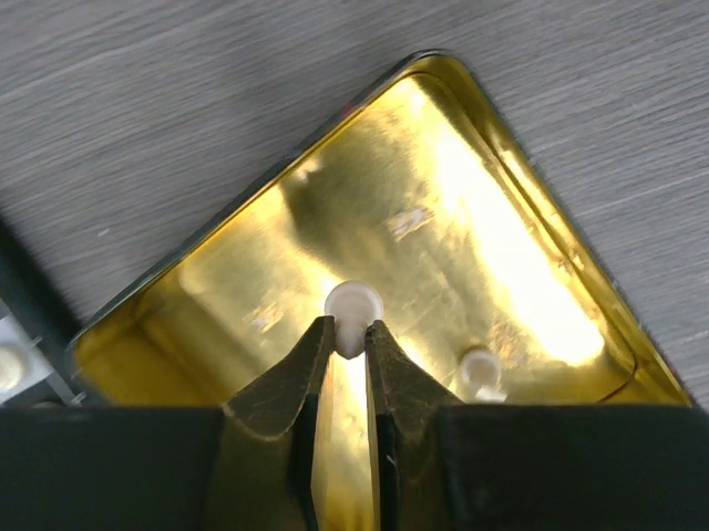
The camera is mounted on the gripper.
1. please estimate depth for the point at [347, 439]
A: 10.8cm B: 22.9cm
B
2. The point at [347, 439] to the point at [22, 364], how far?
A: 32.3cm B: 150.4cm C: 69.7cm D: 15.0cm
D
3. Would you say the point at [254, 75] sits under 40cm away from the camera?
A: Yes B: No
A
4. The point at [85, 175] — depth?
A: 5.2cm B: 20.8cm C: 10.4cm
B
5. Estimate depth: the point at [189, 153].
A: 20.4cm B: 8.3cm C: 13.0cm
A
